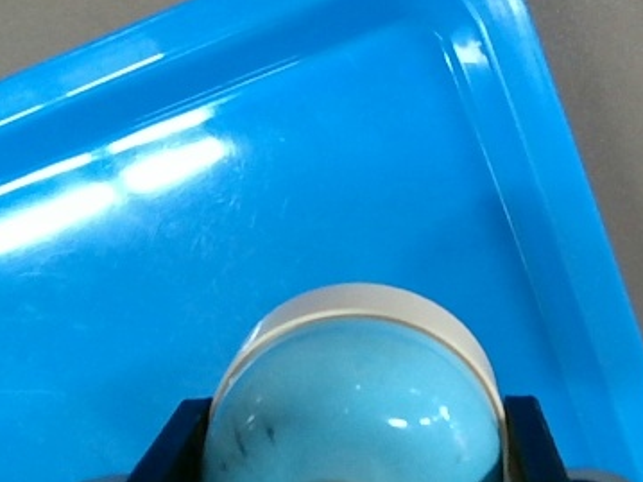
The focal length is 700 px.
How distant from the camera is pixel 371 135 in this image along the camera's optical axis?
0.710 ft

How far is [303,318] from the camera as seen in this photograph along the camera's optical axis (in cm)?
14.6

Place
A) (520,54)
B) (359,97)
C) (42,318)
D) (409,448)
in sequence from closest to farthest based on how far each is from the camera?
(409,448) < (520,54) < (359,97) < (42,318)

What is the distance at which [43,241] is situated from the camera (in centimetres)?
25.0

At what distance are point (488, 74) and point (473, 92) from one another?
1.4cm

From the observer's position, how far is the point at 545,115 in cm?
17.9

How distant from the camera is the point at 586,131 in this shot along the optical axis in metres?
0.205

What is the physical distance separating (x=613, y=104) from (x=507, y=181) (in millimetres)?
41

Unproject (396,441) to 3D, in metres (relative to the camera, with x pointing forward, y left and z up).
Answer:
(0.122, -0.013, -0.034)

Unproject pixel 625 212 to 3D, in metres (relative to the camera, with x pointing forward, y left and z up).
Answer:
(0.209, -0.096, 0.009)

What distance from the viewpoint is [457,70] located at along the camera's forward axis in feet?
0.672

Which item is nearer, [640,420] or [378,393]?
[378,393]

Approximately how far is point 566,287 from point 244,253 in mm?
104

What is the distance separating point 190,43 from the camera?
0.192m

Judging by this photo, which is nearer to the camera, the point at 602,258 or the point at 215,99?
the point at 602,258

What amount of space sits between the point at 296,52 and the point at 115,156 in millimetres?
72

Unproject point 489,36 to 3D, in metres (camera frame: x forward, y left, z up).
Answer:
(0.178, -0.045, 0.055)

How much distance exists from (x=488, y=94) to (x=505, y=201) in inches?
1.44

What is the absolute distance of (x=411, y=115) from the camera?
21.2 centimetres

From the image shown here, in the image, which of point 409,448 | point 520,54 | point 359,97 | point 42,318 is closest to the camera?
point 409,448

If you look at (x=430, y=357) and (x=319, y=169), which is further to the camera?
(x=319, y=169)

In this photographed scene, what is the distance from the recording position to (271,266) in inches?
9.24
